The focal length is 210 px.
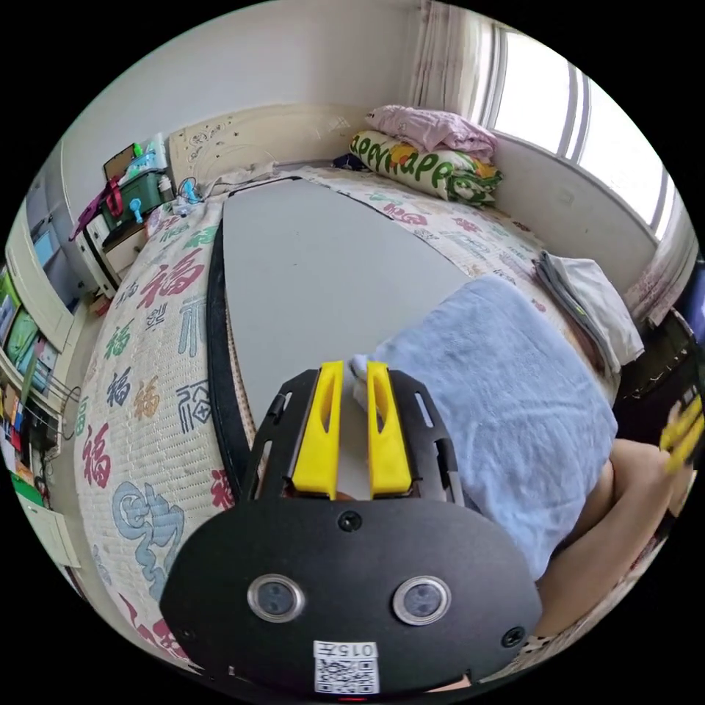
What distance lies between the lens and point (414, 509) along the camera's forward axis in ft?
0.158

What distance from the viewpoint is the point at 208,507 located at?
19.2cm

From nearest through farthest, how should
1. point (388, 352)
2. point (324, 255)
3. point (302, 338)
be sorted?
point (388, 352) → point (302, 338) → point (324, 255)

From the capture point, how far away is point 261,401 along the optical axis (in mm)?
266

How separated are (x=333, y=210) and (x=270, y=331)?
2.024 ft

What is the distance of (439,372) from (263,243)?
57.6 cm

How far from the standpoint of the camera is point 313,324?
0.346 meters

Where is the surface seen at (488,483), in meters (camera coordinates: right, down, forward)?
(0.155, 0.146, 0.187)

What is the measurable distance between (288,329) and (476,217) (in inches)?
52.57

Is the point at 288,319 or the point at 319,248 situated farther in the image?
the point at 319,248

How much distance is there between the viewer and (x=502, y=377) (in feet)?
0.747

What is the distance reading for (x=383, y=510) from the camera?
49mm

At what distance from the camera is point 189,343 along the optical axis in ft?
1.068

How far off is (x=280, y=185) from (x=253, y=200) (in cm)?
33.0

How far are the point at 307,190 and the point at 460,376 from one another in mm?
1182

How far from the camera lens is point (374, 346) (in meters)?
0.329

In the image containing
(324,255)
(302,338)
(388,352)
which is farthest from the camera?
(324,255)

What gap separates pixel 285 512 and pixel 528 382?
0.313 m

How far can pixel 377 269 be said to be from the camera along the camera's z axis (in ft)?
1.464

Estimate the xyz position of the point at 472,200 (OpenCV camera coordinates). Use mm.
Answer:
(850, -1168, 1100)

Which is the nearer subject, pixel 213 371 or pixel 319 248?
pixel 213 371

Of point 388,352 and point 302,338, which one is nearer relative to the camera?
point 388,352

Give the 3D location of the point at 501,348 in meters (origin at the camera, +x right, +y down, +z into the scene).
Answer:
(0.197, -0.015, 0.241)
